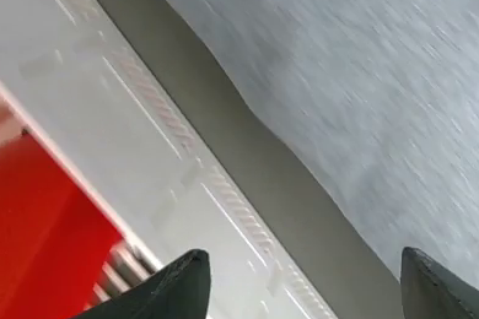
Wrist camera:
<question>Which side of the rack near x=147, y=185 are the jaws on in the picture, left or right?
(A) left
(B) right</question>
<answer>(B) right</answer>
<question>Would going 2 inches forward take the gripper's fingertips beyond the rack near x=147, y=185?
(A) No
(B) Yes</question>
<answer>(A) No</answer>
